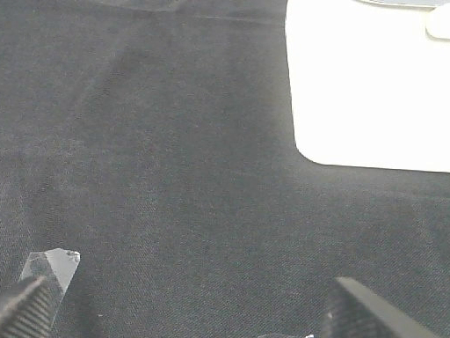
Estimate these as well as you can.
Determine if the end effector, advanced 32 cm along its pointing direction, would still be short of the grey cloth at pixel 118,132. True or false? Answer: true
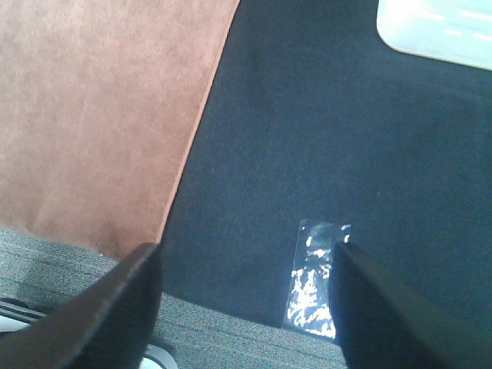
Determine if the end effector, advanced 13 cm along its pointing direction, would still be short of the reddish-brown towel at pixel 106,80. True or false? Answer: true
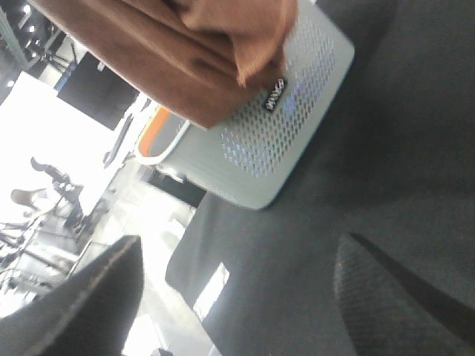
Determine if the end effector, advanced 20 cm along its pointing direction, would still be short of the towel at pixel 202,55. True or false? Answer: true
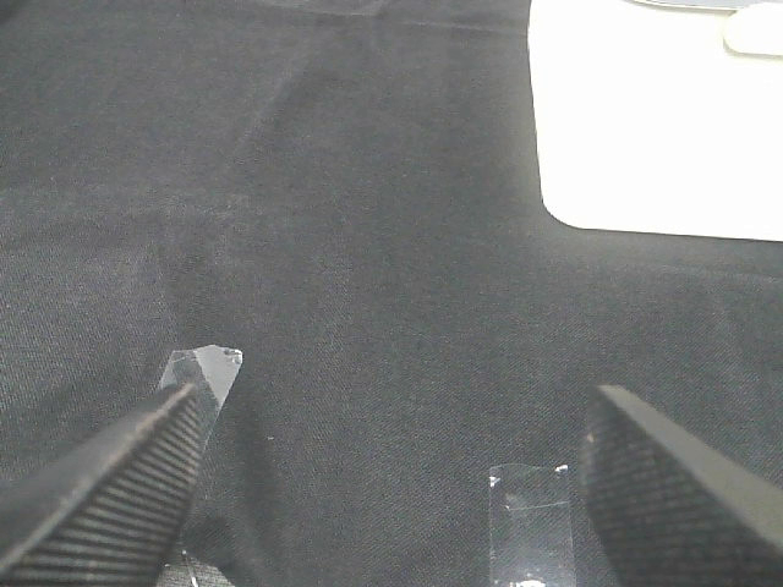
Determine if the end effector, advanced 70 cm along its pointing direction, would still be short of the grey cloth at pixel 295,182. True or false? Answer: false
